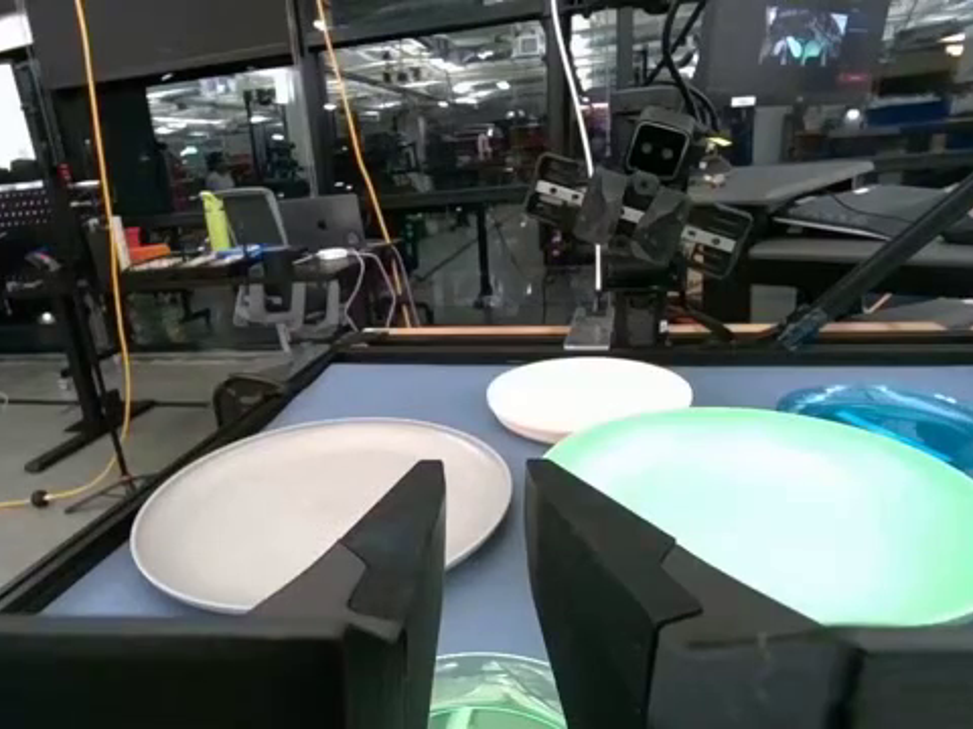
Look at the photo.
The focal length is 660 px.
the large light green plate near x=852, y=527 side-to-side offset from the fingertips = 10.1 inches right
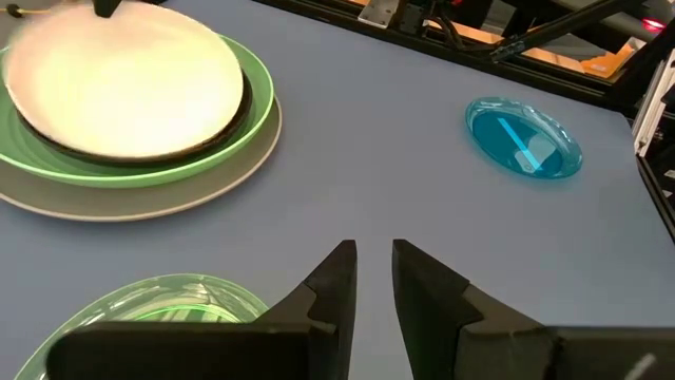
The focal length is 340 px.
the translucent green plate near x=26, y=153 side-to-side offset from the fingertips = 10.0 inches left
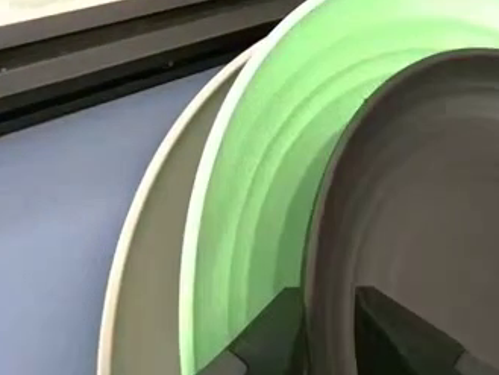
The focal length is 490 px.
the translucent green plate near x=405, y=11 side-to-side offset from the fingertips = 1.3 inches right
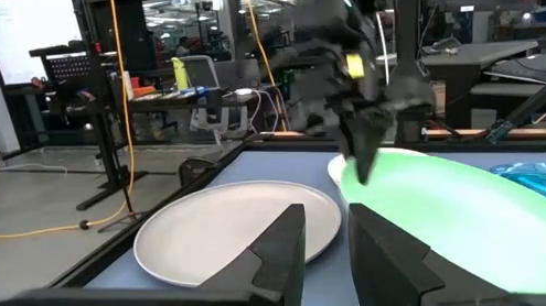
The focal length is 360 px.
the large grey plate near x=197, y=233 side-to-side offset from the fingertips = 5.2 inches left
